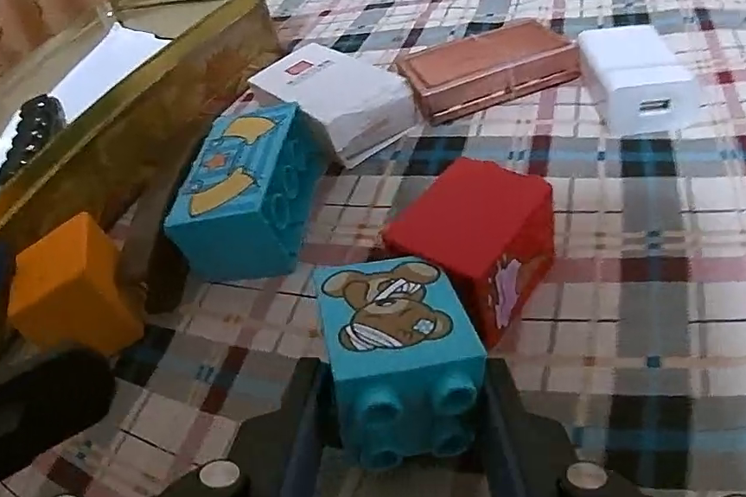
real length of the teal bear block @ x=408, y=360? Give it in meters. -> My estimate is 0.045 m.
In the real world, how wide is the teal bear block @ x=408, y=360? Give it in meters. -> Something like 0.030 m.
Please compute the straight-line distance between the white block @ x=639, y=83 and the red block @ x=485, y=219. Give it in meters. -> 0.095 m
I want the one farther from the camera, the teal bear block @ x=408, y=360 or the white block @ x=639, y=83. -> the white block
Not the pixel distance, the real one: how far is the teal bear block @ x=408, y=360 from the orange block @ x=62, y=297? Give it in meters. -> I get 0.124 m.
